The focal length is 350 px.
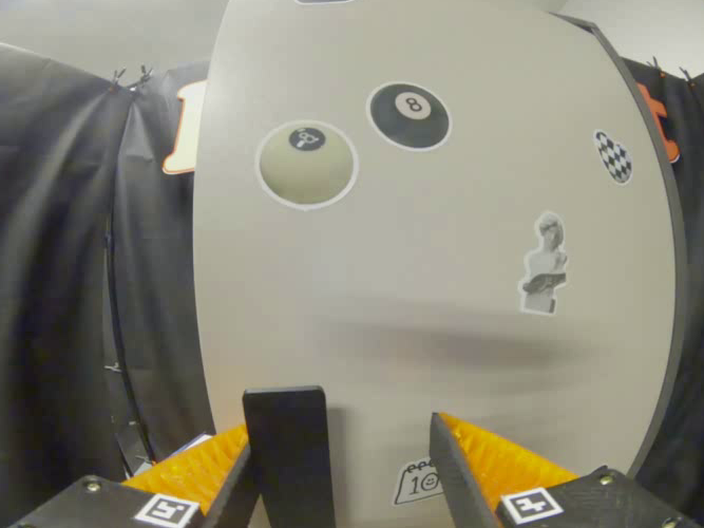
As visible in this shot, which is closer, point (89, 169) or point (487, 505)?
point (487, 505)

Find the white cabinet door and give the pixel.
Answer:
(431, 242)

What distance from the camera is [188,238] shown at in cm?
72.3

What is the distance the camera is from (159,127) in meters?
0.773

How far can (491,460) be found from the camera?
0.097m

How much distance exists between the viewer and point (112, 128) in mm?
725

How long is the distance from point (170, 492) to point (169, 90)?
1.098 metres

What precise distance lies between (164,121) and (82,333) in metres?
0.656

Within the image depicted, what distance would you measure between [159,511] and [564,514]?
0.344 feet

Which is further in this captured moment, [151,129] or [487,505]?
[151,129]

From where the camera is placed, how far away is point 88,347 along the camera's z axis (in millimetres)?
607

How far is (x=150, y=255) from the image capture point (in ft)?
2.333

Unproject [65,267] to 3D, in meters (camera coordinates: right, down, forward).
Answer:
(-0.652, -0.005, 0.592)

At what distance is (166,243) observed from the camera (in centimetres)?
71.9

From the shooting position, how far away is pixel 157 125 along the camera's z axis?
0.774 m

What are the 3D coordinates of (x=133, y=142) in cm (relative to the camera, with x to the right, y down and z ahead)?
(-58.9, -39.1, 75.1)

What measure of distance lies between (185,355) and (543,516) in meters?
0.775
